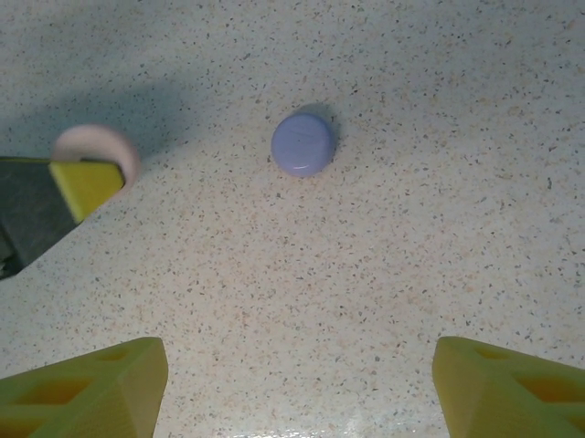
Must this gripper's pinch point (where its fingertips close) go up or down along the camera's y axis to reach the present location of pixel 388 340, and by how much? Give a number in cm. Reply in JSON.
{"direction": "down", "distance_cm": 5.0}

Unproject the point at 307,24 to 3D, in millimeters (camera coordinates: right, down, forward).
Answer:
(12, -167, 299)

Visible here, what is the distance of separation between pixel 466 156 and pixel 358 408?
0.20 m

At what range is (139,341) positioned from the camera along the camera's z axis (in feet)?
0.28

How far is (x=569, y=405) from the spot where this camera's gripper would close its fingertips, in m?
0.06

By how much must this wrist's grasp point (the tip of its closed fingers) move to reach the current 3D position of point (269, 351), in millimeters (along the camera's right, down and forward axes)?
(-21, 66, 185)

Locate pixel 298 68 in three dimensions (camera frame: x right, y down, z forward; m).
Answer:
(0.004, -0.128, 0.297)

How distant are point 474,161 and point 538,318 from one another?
113 mm

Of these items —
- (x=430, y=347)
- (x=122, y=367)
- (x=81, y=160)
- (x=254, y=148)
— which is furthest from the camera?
(x=254, y=148)

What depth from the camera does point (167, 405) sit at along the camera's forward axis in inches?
11.70

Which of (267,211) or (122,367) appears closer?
(122,367)

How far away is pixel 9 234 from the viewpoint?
185 millimetres

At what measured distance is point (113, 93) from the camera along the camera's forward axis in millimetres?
347

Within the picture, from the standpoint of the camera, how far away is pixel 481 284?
0.24 metres

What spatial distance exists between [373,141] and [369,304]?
123mm

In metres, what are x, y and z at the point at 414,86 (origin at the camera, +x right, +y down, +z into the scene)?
(0.091, -0.104, 0.270)

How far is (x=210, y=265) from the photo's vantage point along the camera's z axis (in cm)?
29.9

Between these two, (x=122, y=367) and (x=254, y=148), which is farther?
(x=254, y=148)

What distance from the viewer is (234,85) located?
311mm

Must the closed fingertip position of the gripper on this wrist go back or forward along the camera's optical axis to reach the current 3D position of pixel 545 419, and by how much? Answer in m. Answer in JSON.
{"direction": "back", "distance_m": 0.038}

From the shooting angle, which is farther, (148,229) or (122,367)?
(148,229)

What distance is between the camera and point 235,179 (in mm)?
302

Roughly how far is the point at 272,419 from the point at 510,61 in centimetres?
31.7

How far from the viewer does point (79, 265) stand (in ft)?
1.10

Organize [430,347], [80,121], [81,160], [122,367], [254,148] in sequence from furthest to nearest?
[80,121]
[254,148]
[430,347]
[81,160]
[122,367]

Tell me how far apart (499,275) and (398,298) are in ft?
0.23

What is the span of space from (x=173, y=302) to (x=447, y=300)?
0.22 m
